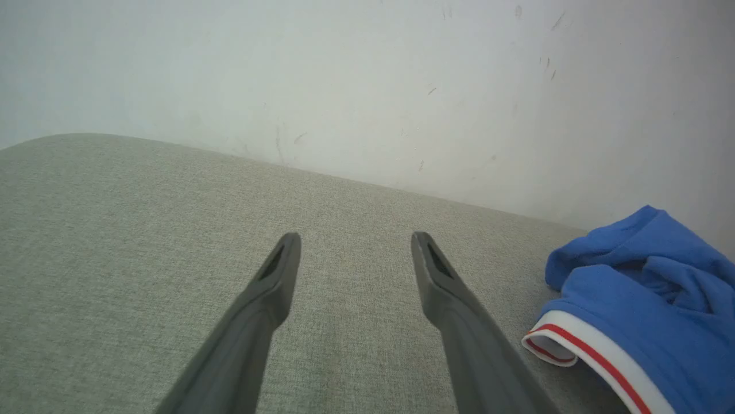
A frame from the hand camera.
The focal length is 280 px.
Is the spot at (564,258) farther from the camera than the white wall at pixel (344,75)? No
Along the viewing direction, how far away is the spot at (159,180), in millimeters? I'd say 282 mm.
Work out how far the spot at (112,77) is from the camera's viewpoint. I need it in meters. Close to 0.439 m.
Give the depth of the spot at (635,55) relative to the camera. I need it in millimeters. 424 mm, roughly.
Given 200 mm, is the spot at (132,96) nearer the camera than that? No
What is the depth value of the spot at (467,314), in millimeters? I'd estimate 71 mm.
